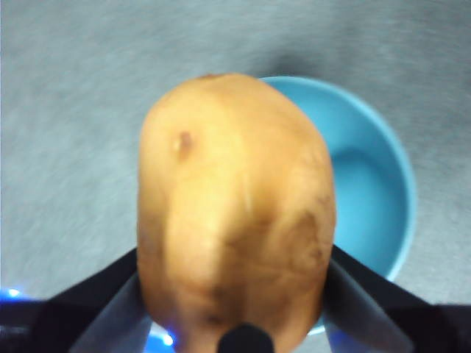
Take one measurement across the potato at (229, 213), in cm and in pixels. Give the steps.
Actual size: about 5.2 cm
Edge pixels: (137, 213), (335, 213)
Size in the image = 335 - 137 = 198 px
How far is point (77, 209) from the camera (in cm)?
22.5
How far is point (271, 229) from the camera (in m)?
0.073
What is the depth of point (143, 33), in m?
0.206
